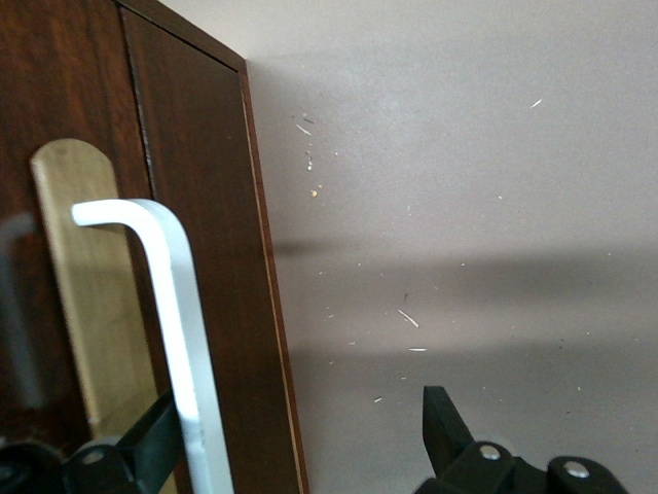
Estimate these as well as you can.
### Check if the spot at <599, 323> is closer to camera than the spot at <78, 466>. Answer in JSON.
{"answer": false}

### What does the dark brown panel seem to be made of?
Dark-stained wood

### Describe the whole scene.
A dark brown wooden cabinet or door stands on the left, with a pale backing plate and a silvery-white curved handle. To the right is a plain grey surface scattered with small chips and slivers, crossed by soft shadows. Black gripper parts reach in from the bottom edge.

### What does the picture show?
A close view of a dark wooden panel with a pale metallic handle, beside a grey surface dotted with debris, with black gripper fingers at the bottom.

### What is the distance between the camera and the handle at <170, 309> (centimetres)? Answer in JSON.
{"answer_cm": 12.0}

### Depth of the spot at <277, 360> from the viewer (centimetres)? Answer in JSON.
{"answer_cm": 27.0}

### Find the distance between the spot at <199, 256> and the camera. Answer in centimetres. Answer in JSON.
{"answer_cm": 19.2}

